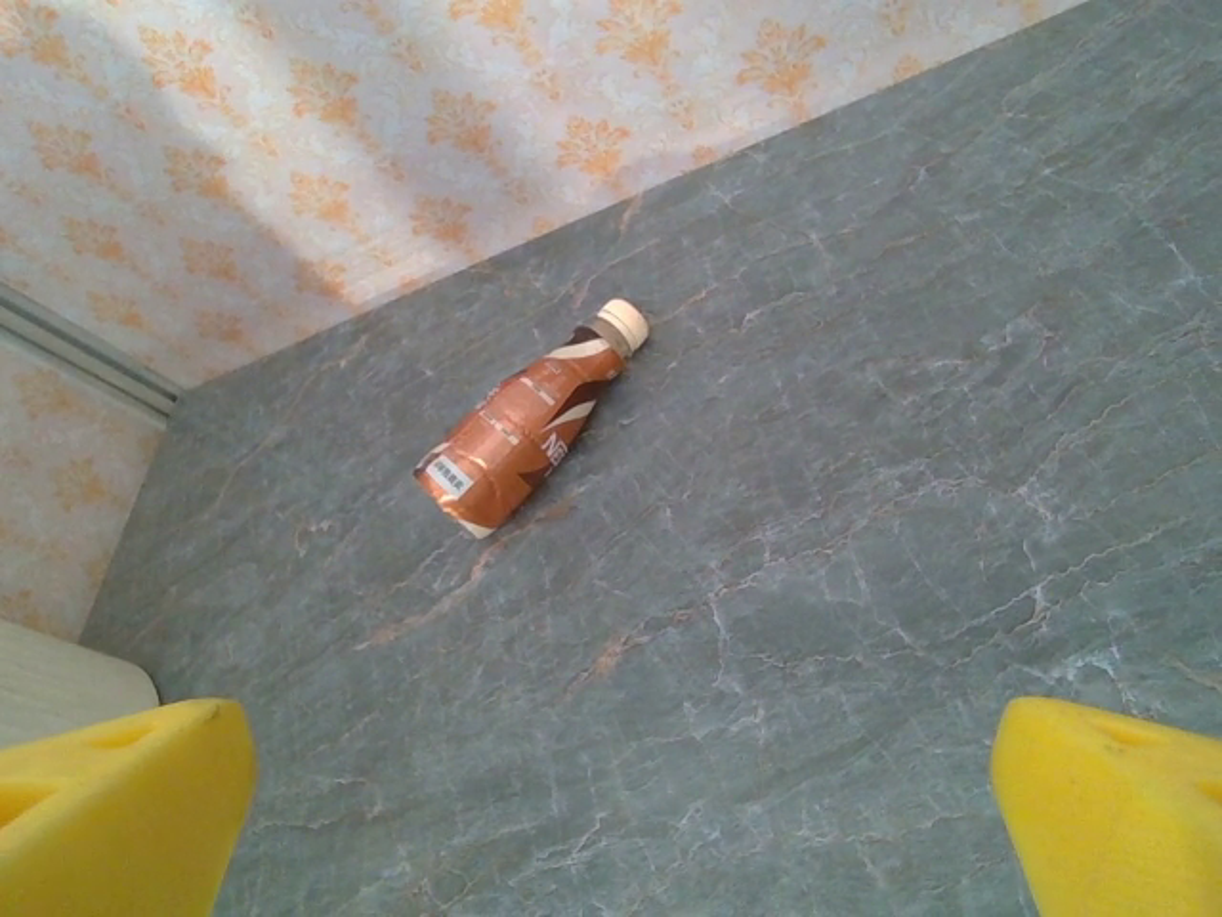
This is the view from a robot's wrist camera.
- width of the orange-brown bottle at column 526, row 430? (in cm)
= 5.0
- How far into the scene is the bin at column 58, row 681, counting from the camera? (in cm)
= 48.9
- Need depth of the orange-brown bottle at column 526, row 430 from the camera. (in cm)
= 41.8
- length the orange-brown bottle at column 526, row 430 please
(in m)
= 0.163
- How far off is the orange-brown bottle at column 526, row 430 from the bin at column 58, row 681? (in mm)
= 365
